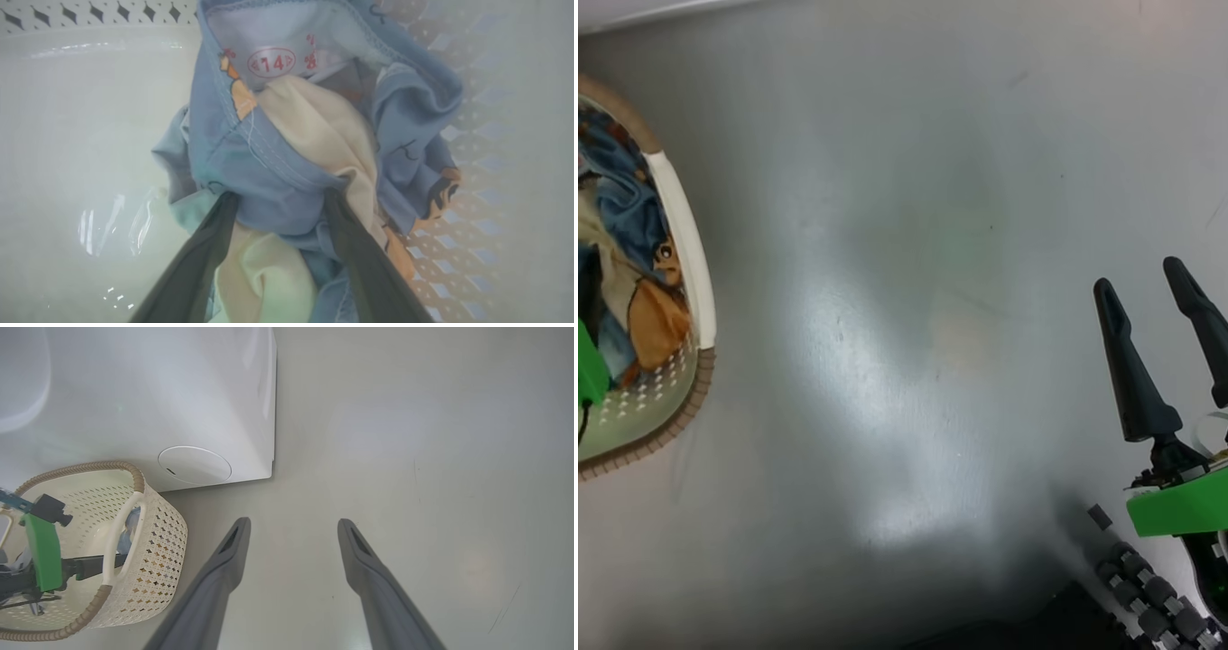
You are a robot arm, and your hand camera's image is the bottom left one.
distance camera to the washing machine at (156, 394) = 0.22 meters
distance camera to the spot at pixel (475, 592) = 0.25 meters
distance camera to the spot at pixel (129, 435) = 0.27 meters
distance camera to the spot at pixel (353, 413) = 0.42 meters
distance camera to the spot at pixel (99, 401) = 0.22 meters
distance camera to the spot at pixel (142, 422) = 0.25 meters
